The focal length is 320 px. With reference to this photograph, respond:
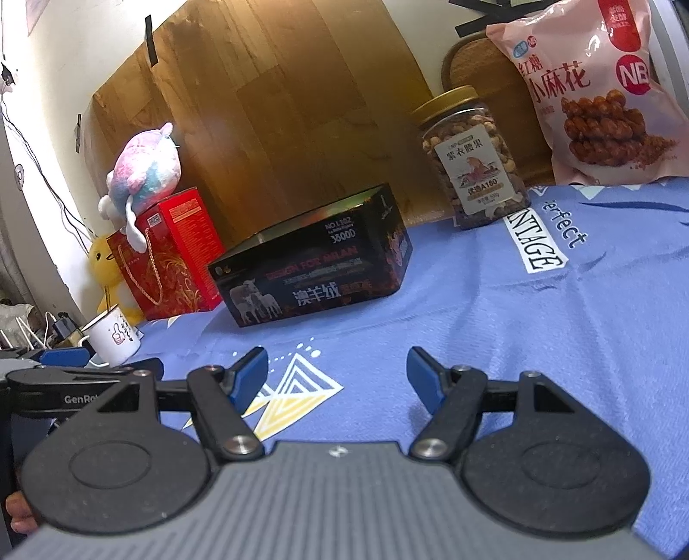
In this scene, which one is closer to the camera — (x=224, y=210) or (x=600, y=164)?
(x=600, y=164)

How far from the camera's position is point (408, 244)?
35.1 cm

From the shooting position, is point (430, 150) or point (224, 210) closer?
point (430, 150)

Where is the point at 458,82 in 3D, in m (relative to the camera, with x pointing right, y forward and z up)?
(0.167, 0.352, 0.262)

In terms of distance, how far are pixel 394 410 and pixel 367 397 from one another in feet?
0.076

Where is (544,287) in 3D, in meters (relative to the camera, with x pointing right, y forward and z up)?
(0.137, 0.177, -0.007)

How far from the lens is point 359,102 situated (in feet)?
1.323

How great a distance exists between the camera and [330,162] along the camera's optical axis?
1.519 ft

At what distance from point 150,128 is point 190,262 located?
0.306m

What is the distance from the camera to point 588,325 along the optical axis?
13.3cm

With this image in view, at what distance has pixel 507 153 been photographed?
30.0 centimetres

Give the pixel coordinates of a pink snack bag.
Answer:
(603,95)

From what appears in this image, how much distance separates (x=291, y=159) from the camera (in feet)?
1.560

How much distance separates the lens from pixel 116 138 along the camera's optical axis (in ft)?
1.775

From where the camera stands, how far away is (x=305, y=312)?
12.88 inches

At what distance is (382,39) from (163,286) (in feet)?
1.731

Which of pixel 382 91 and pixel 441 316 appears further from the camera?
pixel 382 91

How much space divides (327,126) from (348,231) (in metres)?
0.242

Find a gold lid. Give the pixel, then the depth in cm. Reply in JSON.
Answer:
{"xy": [446, 104], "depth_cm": 30.2}
